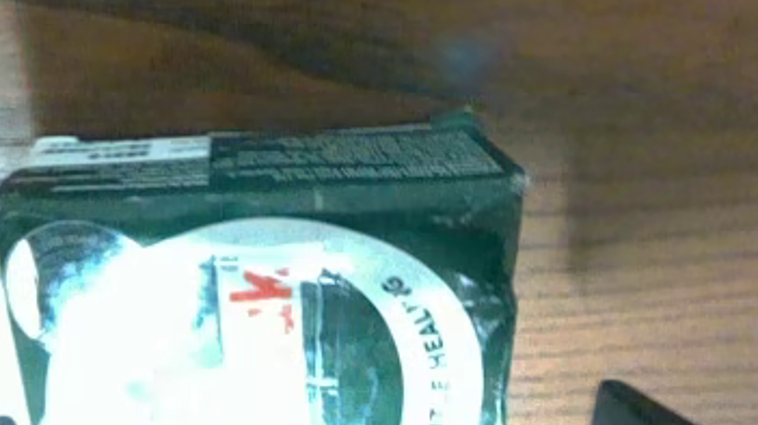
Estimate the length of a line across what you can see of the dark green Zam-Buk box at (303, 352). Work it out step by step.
True size ≈ 5.9 cm
Edges: (22, 369), (510, 340)
Apparent size = √((510 − 22)² + (369 − 340)²) = 489 px
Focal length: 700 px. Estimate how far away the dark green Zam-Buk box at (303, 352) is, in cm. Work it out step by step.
Distance = focal length × true size / apparent size = 700 × 5.9 / 489 = 8.4 cm
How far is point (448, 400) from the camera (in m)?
0.088
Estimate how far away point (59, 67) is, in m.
0.095
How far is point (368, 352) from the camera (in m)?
0.084
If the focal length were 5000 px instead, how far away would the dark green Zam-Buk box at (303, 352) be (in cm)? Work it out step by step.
Distance = focal length × true size / apparent size = 5000 × 5.9 / 489 = 60.3 cm
